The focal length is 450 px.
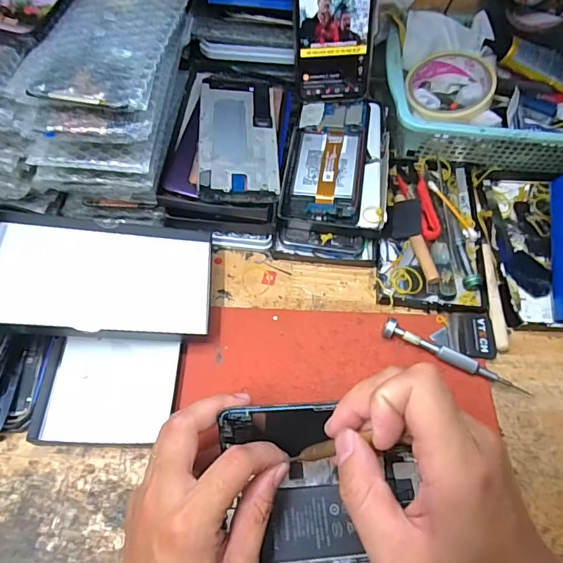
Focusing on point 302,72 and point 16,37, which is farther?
point 302,72

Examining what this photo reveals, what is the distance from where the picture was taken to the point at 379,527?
0.681 feet

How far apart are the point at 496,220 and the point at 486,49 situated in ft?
0.617

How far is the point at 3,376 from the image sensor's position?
344mm

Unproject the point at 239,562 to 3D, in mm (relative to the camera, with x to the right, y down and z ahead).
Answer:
(-25, 163, 262)

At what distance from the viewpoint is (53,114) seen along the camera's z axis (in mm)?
316

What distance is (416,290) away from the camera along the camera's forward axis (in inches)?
16.21

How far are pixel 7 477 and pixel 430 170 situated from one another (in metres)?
0.459

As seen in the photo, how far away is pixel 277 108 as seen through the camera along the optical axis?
442mm

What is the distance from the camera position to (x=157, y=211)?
16.35 inches

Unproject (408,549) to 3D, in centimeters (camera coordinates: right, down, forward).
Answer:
(5.7, 12.0, 20.2)

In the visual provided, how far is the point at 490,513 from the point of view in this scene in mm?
192

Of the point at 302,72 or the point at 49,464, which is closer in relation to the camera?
the point at 49,464

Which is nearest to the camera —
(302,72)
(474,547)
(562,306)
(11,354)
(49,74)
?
(474,547)

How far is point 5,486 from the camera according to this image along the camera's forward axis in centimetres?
32.3

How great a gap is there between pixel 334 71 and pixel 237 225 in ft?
0.613

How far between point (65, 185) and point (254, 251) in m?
0.170

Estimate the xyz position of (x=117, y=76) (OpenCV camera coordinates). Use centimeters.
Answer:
(-11.4, -14.2, 31.4)

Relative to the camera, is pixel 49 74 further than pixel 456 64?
No

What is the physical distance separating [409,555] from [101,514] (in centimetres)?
22.2

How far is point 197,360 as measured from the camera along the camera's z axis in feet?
1.216

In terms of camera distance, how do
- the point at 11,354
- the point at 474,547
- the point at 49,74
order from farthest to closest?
the point at 11,354, the point at 49,74, the point at 474,547

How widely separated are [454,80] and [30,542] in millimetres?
562
